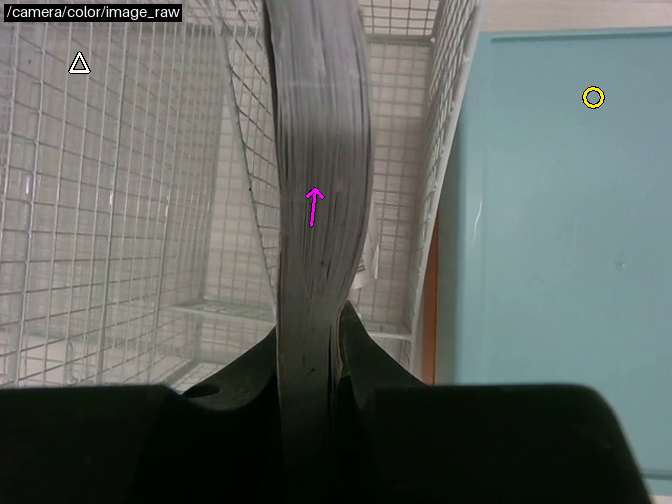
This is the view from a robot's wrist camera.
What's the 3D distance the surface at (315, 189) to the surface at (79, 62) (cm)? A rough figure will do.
43
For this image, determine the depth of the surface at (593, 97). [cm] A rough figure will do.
20
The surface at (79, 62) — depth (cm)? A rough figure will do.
38
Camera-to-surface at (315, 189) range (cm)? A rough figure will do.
6
